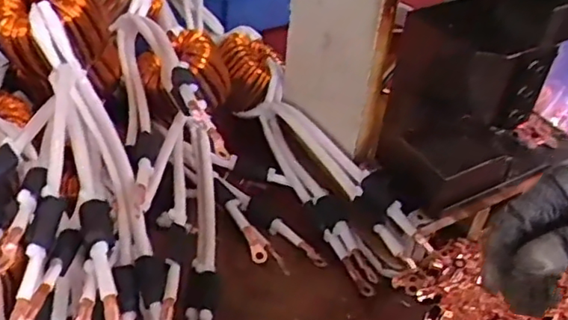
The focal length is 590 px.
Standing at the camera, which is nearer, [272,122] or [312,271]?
[312,271]

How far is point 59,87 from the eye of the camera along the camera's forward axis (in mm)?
404

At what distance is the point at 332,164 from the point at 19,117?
0.248 metres

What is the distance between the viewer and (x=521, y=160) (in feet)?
1.568

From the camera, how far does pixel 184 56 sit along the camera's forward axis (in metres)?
0.506

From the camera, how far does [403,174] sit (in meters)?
0.500

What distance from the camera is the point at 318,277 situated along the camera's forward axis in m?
0.480

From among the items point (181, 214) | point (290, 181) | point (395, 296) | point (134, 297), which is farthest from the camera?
point (290, 181)

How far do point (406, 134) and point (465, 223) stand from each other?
0.090m

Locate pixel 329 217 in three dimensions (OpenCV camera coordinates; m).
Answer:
(0.038, 0.048, 0.494)

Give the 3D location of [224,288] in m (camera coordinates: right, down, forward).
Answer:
(-0.047, 0.101, 0.466)

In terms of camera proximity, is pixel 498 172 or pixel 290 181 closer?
pixel 498 172

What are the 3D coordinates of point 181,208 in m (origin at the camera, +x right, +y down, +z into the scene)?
(-0.076, 0.035, 0.436)

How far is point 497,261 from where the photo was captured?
342 mm

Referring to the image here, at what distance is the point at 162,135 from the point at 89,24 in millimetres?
143

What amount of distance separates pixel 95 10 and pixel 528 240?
33.6cm

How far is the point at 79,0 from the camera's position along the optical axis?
16.75 inches

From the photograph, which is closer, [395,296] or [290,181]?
[395,296]

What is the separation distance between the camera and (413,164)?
48.9 cm

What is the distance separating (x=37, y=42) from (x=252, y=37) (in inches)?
9.37

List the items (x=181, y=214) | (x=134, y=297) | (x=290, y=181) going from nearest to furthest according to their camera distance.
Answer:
1. (x=134, y=297)
2. (x=181, y=214)
3. (x=290, y=181)

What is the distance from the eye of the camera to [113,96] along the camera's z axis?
54.8 centimetres

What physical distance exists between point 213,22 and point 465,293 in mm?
371
